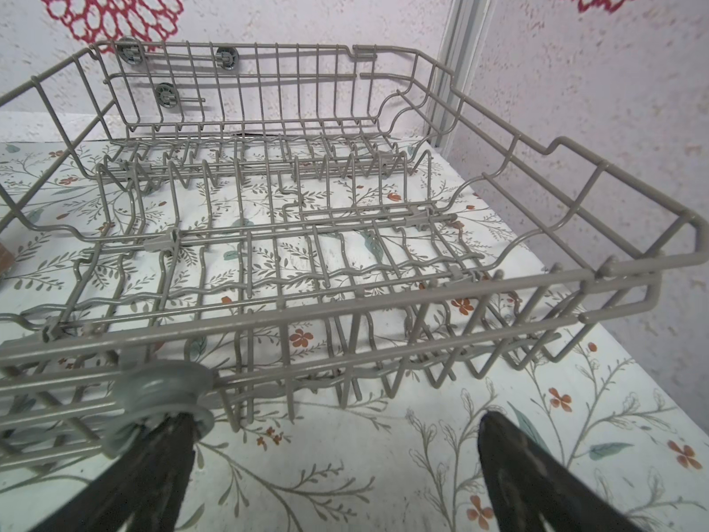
[request] farther from camera: the spot at (450, 239) or the spot at (185, 290)? Use a full sentence.
[reply] Between the spot at (450, 239) and the spot at (185, 290), the greater distance from the camera belongs to the spot at (450, 239).
[request] What's the range from the camera to the spot at (666, 149)? Use a full sentence.
[reply] The spot at (666, 149) is at a depth of 9.7 inches.
[request] Need depth of the spot at (348, 124) from the camera. Use a full sentence.
[reply] From the look of it, the spot at (348, 124) is 18.3 inches from the camera.
[request] I want to know how far the spot at (504, 69) is from the camera. Use a full sentence.
[reply] The spot at (504, 69) lies at roughly 15.3 inches from the camera.
[request] Estimate the distance from the camera to the spot at (307, 18). Use a full sentence.
[reply] The spot at (307, 18) appears at a camera distance of 15.5 inches.
[request] I'd like the distance from the camera to the spot at (44, 126). Use a full sentence.
[reply] The spot at (44, 126) is at a depth of 15.1 inches.
[request] What's the length of the vector from the spot at (504, 69) to the spot at (348, 124)? Use a full sentence.
[reply] The spot at (504, 69) and the spot at (348, 124) sit about 8.6 inches from each other.
